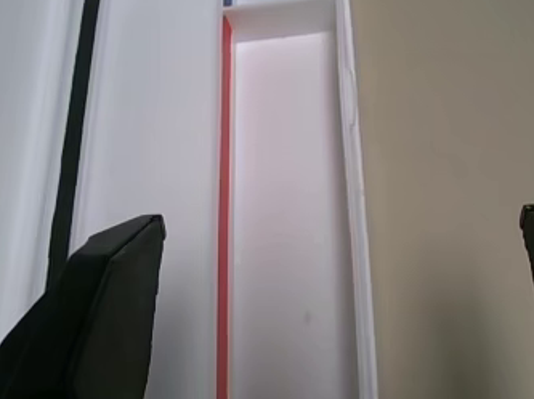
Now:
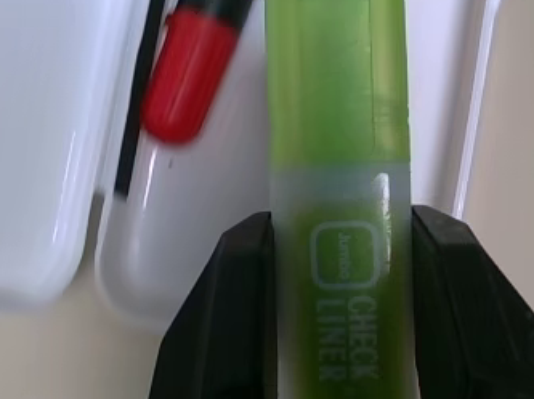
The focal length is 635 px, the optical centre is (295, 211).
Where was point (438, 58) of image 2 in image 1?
[324, 176]
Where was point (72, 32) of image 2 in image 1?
out of view
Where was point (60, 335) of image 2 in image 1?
out of view
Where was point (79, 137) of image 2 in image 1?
[7, 306]
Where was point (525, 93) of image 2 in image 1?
[408, 190]
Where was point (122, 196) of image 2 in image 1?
hidden
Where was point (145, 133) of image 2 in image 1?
hidden
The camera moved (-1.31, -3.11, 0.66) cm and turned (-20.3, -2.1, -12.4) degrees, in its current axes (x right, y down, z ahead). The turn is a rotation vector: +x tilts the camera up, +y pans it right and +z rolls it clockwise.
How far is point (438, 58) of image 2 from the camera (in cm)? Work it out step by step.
Match in image 1: (324, 176)
Lens distortion: small
Without the rotation = (324, 176) rotated by (20.3, 2.1, 12.4) degrees = (384, -52)
Parallax in y = -52 - 58 = -110 px
Pixels from centre = -52 - 211 = -263 px
Depth = (focal length * move down - pixels from centre * move ahead) / parallax = (635 * (-3.11) - (-263) * 0.66) / (-110) = (-1974.85 - (-173.58)) / (-110) = -1801.27 / (-110) = 16.4 cm
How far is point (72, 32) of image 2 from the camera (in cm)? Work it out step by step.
Match in image 1: out of view, so can't triangulate
Depth ≈ 15.4 cm
